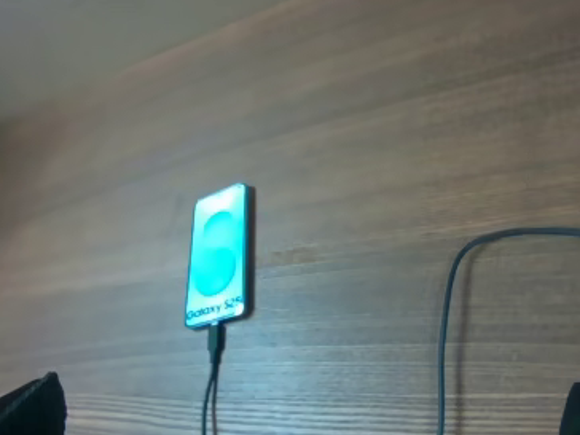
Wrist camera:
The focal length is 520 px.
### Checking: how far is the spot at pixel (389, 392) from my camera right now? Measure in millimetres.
approximately 364 millimetres

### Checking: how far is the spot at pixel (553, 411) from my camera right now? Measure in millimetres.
approximately 306 millimetres

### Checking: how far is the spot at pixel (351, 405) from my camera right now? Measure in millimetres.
approximately 375 millimetres

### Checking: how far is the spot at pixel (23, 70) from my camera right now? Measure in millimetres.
approximately 854 millimetres

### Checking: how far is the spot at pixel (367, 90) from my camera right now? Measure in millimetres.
approximately 519 millimetres

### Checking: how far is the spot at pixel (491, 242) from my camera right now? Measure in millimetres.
approximately 376 millimetres

